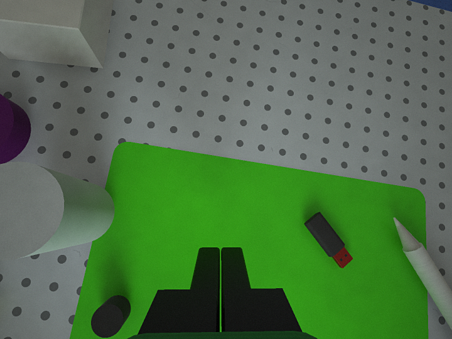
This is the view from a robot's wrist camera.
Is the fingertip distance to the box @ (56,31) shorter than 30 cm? Yep
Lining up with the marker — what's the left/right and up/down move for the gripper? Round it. Go 16 cm right and 3 cm down.
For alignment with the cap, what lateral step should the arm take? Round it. 7 cm left or so.
